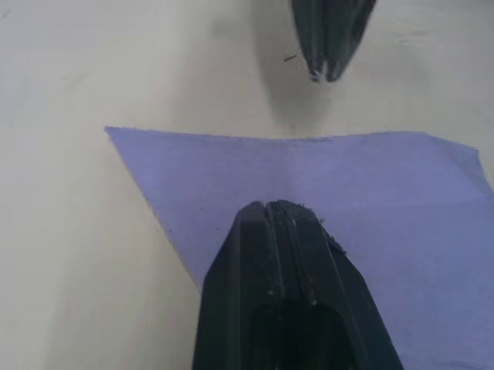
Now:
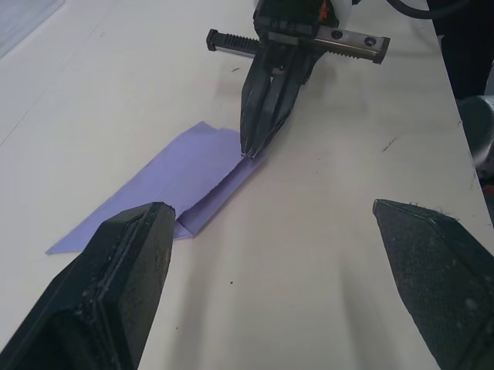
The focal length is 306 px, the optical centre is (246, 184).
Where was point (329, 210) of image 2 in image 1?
out of view
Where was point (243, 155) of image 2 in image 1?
moved
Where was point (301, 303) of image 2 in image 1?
out of view
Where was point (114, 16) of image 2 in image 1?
out of view
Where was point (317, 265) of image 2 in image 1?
out of view
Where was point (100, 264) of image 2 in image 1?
on the gripper
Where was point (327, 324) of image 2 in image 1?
out of view
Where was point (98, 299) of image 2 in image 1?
on the gripper
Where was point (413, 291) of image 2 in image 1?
on the gripper
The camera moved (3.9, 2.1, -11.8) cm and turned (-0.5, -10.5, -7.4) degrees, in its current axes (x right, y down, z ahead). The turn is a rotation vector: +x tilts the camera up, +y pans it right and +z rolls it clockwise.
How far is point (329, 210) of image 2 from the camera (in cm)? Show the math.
Same point in image 1: out of view, so can't triangulate
Depth ~ 18.0 cm
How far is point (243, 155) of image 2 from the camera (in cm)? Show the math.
Same point in image 1: it moved, so can't triangulate
Depth ~ 19.7 cm
